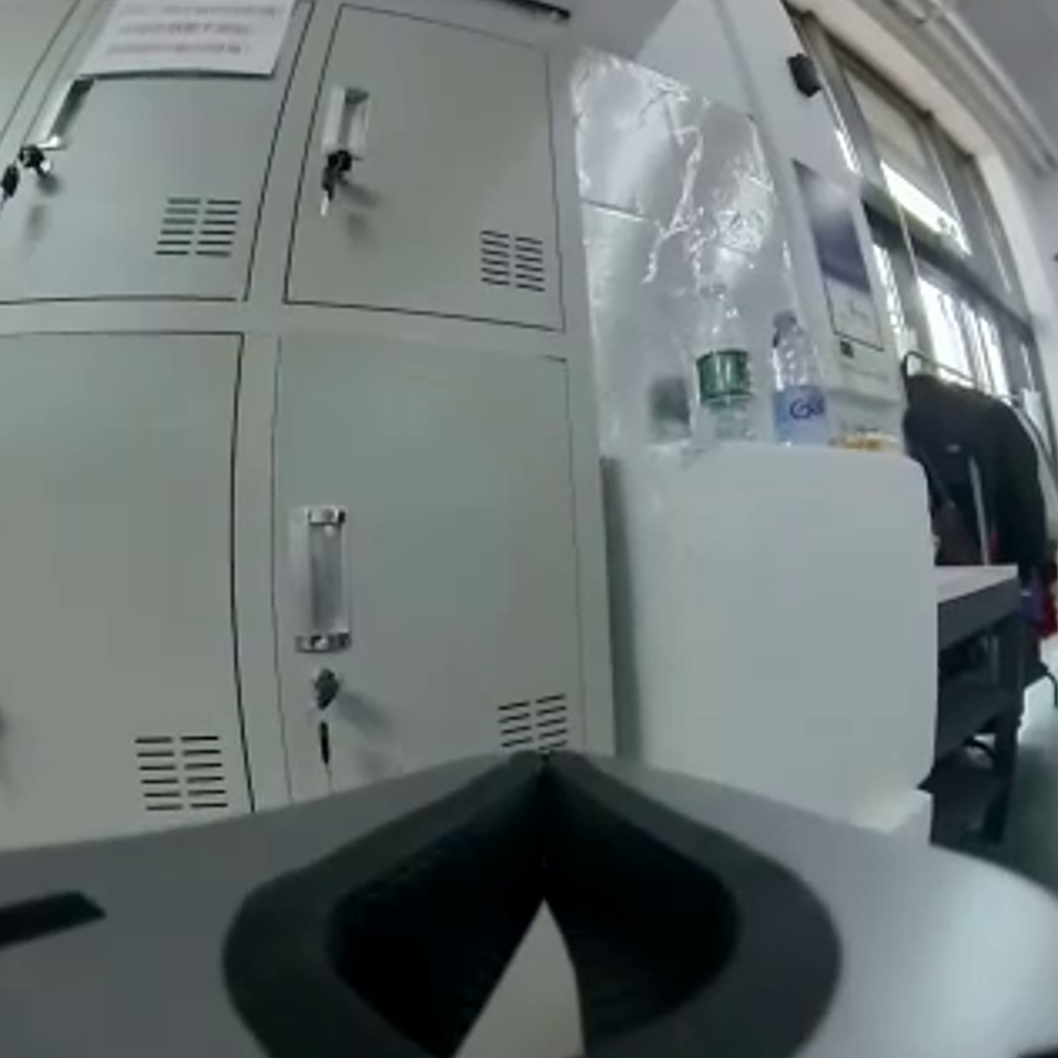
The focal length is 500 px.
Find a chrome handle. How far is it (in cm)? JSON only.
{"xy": [316, 527], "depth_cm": 37.6}
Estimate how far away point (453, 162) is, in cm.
45.8
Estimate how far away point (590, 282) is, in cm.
58.4
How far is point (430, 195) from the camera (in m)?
0.44
